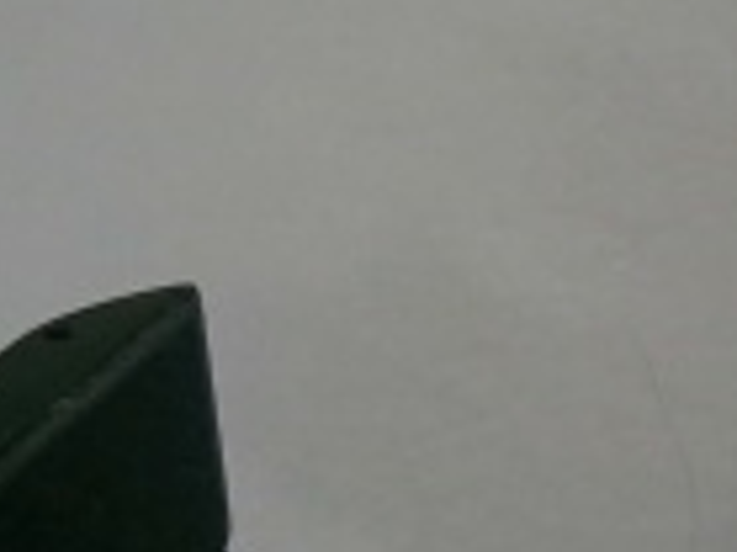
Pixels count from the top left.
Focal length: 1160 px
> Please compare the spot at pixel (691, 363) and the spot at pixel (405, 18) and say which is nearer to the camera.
Going with the spot at pixel (691, 363).
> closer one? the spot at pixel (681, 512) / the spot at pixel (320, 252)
The nearer one is the spot at pixel (681, 512).
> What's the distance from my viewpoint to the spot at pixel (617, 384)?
16.3 cm, roughly.
